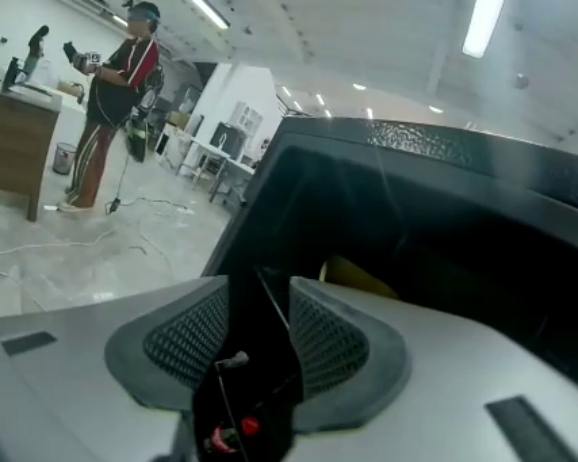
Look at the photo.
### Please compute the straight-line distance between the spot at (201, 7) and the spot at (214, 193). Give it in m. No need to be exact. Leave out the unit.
2.8

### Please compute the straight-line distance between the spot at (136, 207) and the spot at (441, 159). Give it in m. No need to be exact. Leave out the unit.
2.3

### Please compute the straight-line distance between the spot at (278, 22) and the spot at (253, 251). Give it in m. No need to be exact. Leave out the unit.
3.1

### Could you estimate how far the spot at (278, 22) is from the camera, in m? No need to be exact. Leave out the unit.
1.8

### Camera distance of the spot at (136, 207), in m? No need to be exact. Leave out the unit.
1.7

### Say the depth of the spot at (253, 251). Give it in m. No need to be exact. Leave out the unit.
0.2

